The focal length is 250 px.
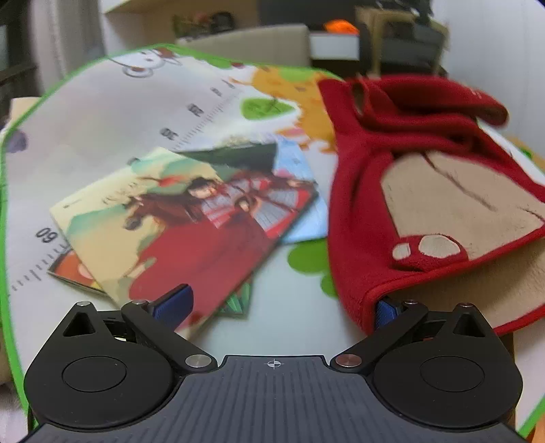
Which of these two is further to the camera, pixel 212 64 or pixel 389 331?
pixel 212 64

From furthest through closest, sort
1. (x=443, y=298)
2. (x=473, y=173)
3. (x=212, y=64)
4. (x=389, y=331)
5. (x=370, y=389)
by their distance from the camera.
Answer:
1. (x=212, y=64)
2. (x=473, y=173)
3. (x=443, y=298)
4. (x=389, y=331)
5. (x=370, y=389)

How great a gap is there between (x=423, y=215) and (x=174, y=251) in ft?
0.721

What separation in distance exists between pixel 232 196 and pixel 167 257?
98 mm

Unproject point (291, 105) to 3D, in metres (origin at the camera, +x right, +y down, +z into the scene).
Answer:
(0.048, -0.316, 0.624)

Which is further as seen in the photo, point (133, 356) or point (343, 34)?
point (343, 34)

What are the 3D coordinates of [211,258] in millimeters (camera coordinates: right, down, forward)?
(-48, 26, 196)

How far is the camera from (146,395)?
1.72 inches

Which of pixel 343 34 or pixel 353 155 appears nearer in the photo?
pixel 353 155

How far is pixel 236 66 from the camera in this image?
0.688 metres

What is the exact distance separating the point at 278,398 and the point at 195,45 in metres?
1.712

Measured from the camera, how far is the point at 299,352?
0.452 ft

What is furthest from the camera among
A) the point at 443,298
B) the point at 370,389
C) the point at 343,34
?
the point at 343,34

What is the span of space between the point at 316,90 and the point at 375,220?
654mm

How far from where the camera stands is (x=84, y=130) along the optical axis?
12.74 inches

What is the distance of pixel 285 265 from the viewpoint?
194mm

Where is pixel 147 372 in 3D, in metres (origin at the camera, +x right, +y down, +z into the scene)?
(-0.032, 0.037, 0.051)

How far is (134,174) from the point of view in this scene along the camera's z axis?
1.028 feet

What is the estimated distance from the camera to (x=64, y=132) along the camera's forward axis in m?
0.299

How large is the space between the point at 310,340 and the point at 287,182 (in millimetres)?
173

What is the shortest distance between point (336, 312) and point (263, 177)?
0.181m

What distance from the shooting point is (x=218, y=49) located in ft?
4.043

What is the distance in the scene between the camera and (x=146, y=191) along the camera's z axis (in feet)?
0.920
